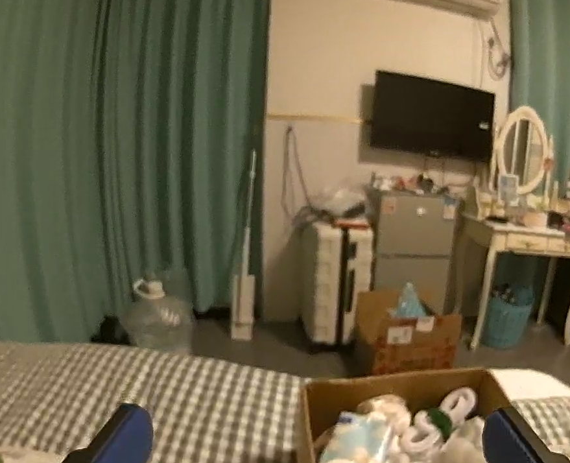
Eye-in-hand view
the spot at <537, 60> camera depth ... 2.0 m.
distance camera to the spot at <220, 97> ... 2.1 m.
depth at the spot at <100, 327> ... 2.0 m.
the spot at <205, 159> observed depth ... 2.1 m.
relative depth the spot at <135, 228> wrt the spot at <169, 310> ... 0.6 m.
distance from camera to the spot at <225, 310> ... 2.3 m.
